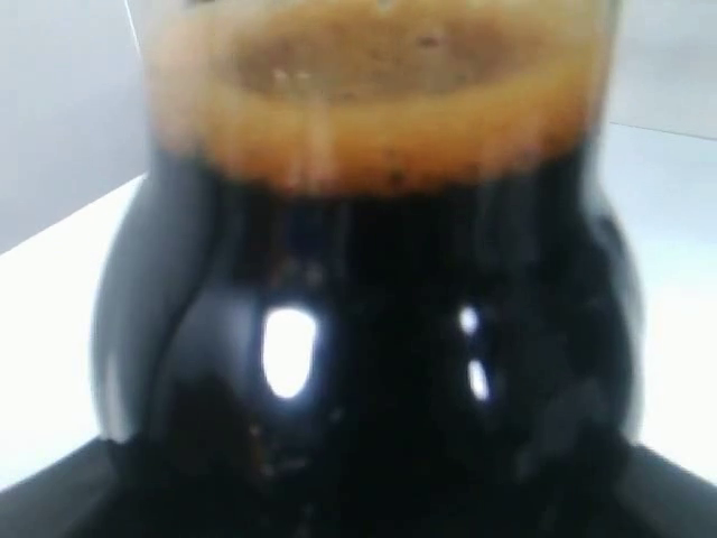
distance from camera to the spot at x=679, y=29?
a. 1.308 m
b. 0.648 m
b.
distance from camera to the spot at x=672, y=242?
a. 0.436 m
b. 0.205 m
a.
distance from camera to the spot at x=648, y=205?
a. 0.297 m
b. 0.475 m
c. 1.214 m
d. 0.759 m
b.
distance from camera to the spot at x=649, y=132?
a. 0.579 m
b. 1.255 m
a.
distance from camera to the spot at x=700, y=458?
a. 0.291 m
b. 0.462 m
a.
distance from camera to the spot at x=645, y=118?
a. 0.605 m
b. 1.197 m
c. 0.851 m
a.
